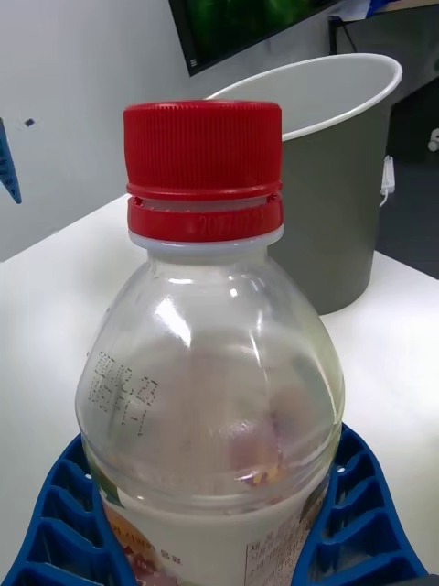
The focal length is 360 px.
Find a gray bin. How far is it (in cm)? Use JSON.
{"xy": [334, 126], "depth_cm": 26.2}
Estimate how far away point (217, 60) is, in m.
1.335
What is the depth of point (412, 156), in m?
1.989
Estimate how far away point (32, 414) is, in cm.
44.5
